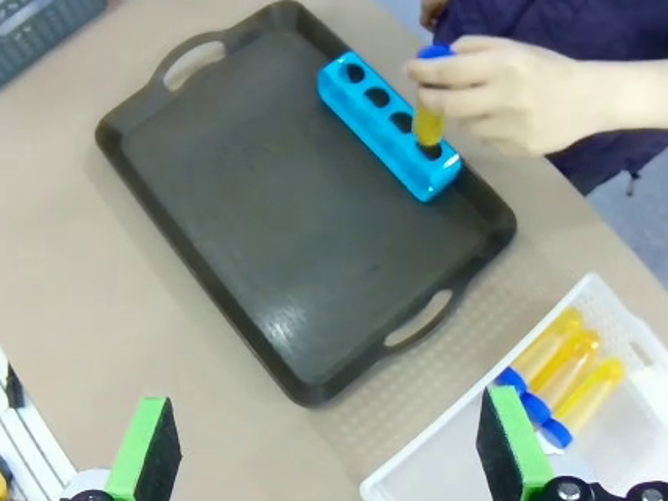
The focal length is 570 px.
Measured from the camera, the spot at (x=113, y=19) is 25.9 in away.
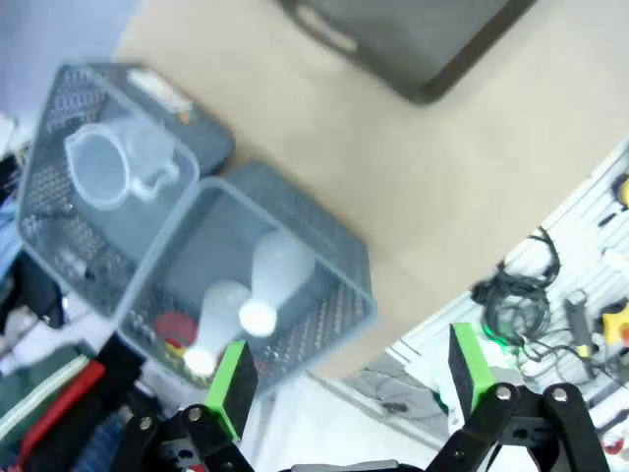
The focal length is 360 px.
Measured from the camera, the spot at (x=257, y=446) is 64.6 in away.
